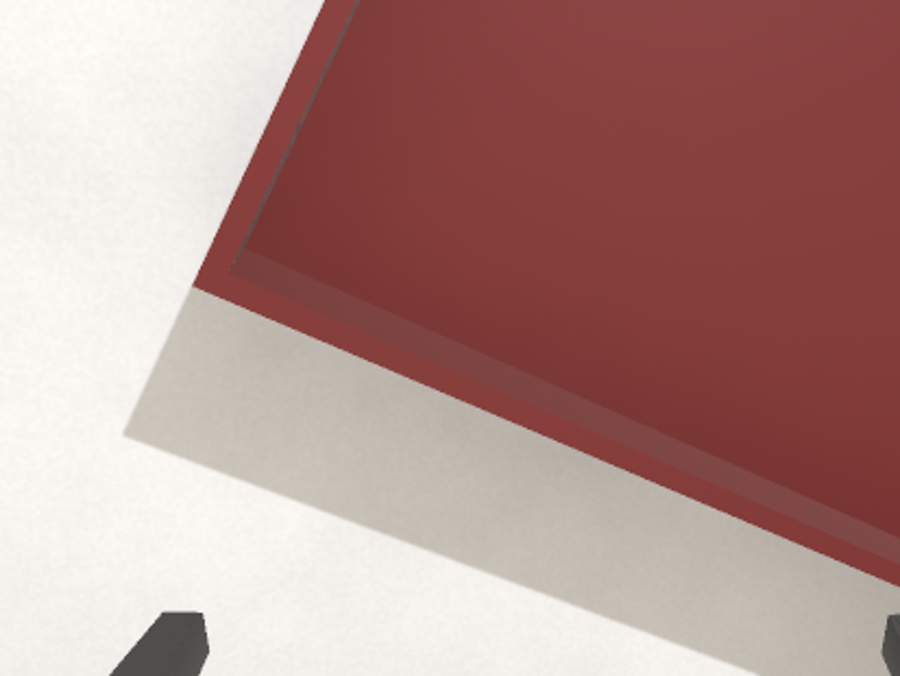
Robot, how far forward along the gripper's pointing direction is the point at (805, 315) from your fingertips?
about 4.1cm
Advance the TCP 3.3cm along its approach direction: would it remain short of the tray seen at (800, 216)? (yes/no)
yes
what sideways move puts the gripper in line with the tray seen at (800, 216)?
right by 3.3cm
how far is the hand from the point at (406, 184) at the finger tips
about 5.2cm
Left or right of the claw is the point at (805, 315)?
right
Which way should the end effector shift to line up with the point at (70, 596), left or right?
left
